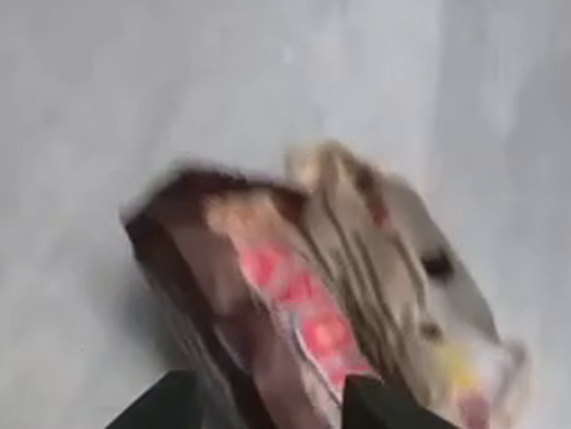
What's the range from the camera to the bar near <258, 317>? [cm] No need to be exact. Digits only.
13

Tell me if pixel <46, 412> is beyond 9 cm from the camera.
Yes

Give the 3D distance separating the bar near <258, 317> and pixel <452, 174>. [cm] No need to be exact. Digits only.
9

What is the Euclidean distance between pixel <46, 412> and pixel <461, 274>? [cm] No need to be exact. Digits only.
9

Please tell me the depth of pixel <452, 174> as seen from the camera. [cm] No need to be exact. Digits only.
20

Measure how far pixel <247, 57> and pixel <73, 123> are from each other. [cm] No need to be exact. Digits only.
5

